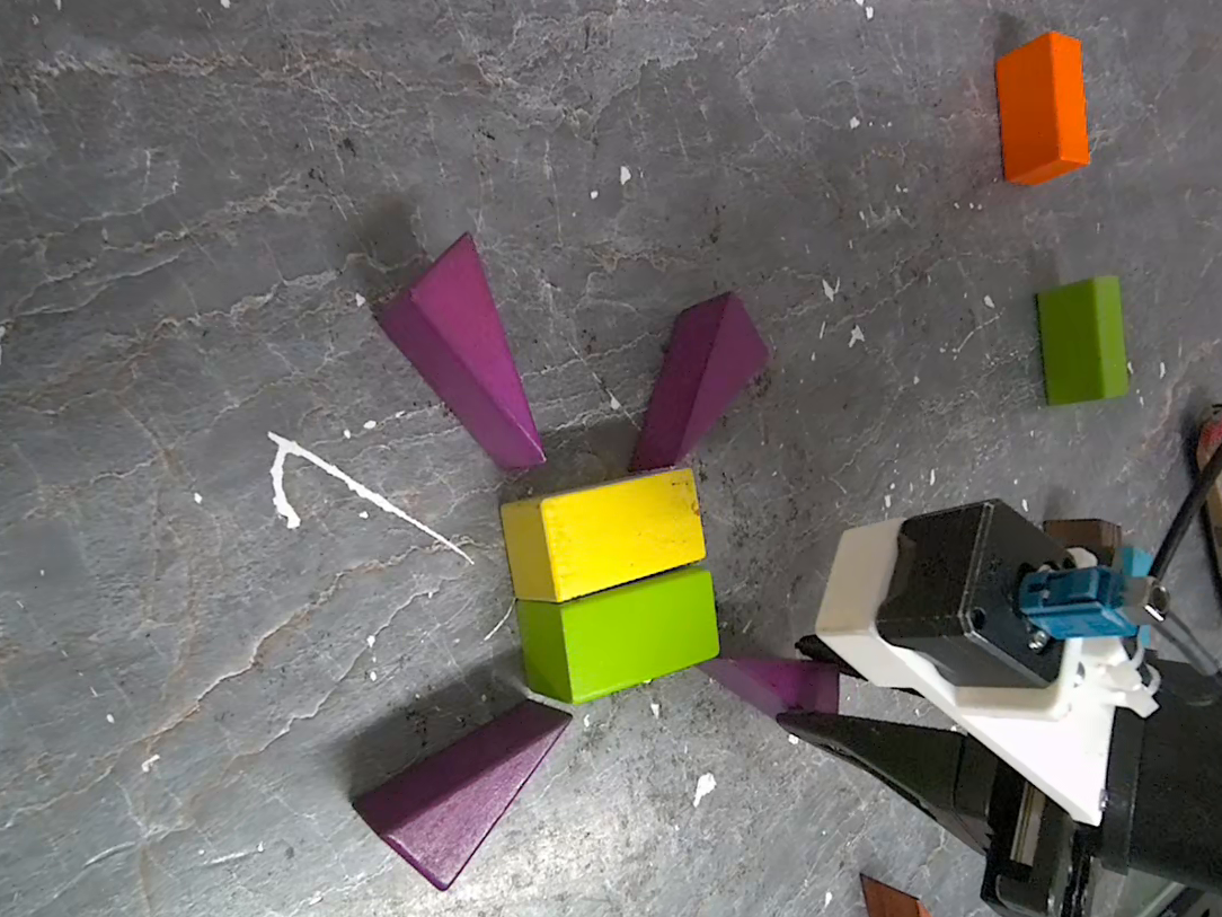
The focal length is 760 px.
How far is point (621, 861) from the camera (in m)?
0.27
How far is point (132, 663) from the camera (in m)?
0.19
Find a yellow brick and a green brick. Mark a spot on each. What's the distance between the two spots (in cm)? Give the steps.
Yellow brick: at (604, 534), depth ≈ 23.1 cm
Green brick: at (616, 634), depth ≈ 23.3 cm
Difference across the image ≈ 2.9 cm
Depth difference = 23.3 - 23.1 = 0.2 cm
Straight-line distance = √(difference across the image² + depth difference²) = √(2.9² + 0.2²) = 2.9 cm
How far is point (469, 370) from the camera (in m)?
0.21
